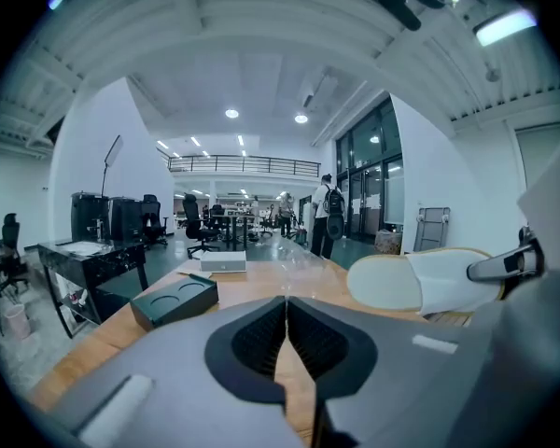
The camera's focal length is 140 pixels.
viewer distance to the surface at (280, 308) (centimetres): 9.2
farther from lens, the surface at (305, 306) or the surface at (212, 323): surface at (305, 306)
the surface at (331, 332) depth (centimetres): 5.7
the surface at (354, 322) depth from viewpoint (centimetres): 5.9
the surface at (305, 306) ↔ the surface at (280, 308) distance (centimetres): 1.9
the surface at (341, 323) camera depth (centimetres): 6.0
